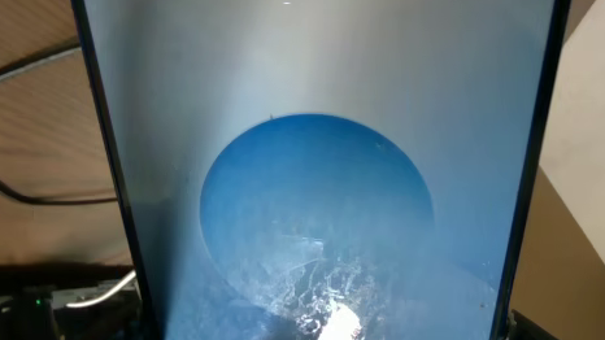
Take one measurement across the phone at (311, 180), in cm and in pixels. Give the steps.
Physical span ≈ 7.5 cm
Opposite edges: (114, 180), (532, 180)
Span in pixels = 532 - 114 = 418 px
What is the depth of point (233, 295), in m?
0.083
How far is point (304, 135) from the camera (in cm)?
7.1
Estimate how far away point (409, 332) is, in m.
0.083
